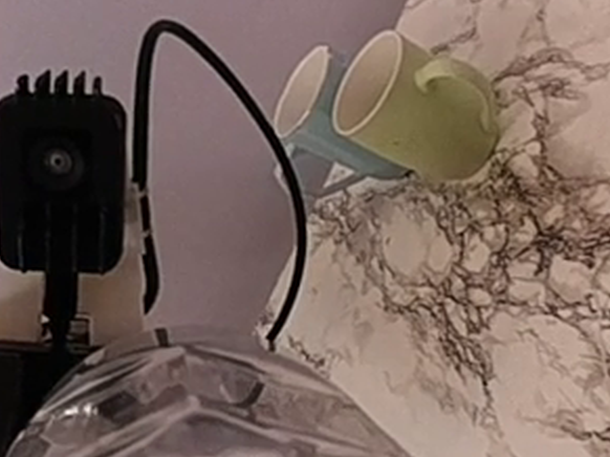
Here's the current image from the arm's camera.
- Work out how far point column 483, row 361 is from the camera's viewpoint.
Options: 22.8 cm | 12.1 cm | 81.4 cm | 43.1 cm
- 43.1 cm
- Is distance camera to point column 510, row 307 smaller than 19 cm?
Options: Yes | No
- No
- What's the distance to point column 124, row 319 from the camera position?
Options: 21.7 cm | 46.9 cm
- 21.7 cm
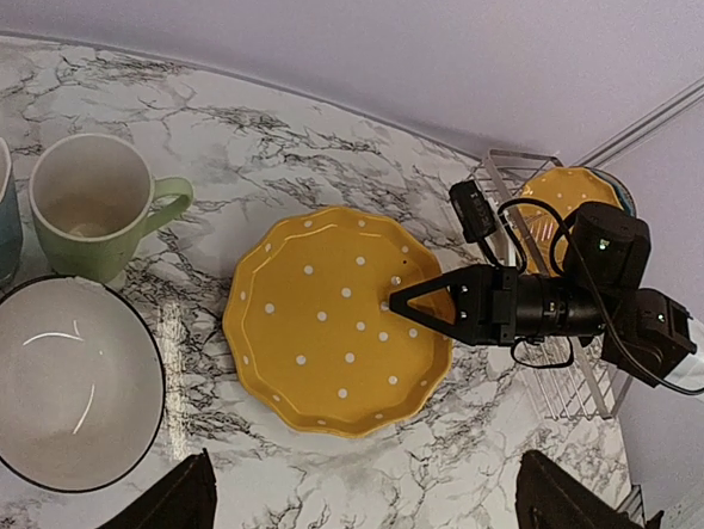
- Work out how far point column 605, row 285 is from the camera's viewpoint.
Options: 29.0 cm | 45.4 cm
- 29.0 cm
- Is distance camera to point column 118, row 338 smaller than 30 cm?
Options: No | Yes
- Yes
- What's the distance to point column 607, row 283 from the camera position?
Options: 28.8 cm | 48.1 cm
- 28.8 cm
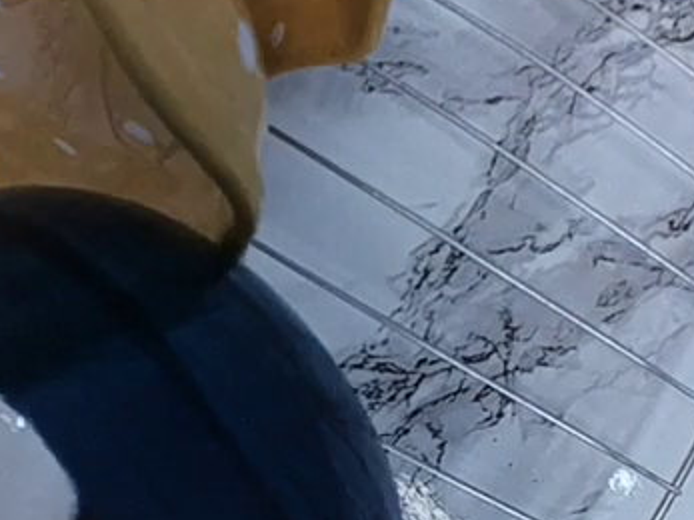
- Work out how far point column 651, row 349 is from the camera's viewpoint.
Options: 42.0 cm | 12.0 cm | 22.5 cm
- 22.5 cm
- Is distance camera to point column 163, row 431 smaller than 3 cm?
Options: Yes | No
- No
- What's the distance to point column 561, row 241 from the camera position?
Options: 22.2 cm | 5.3 cm | 45.4 cm | 10.9 cm
- 22.2 cm
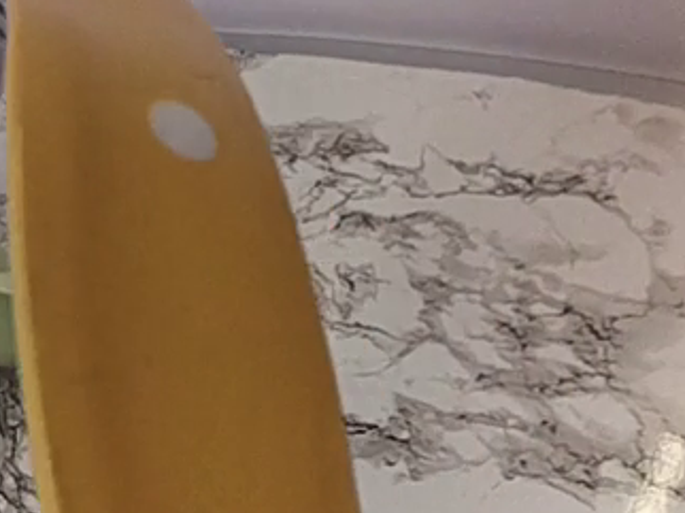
- Work out how far point column 41, row 116 is from the camera's viewpoint.
Options: 1.0 cm | 6.5 cm | 1.8 cm | 3.4 cm
- 6.5 cm
- Is distance camera to point column 160, row 122 smaller than 4 cm?
Options: No | Yes
- No
- What's the distance to point column 505, row 84 from the camera position?
Options: 43.8 cm | 68.8 cm
- 43.8 cm
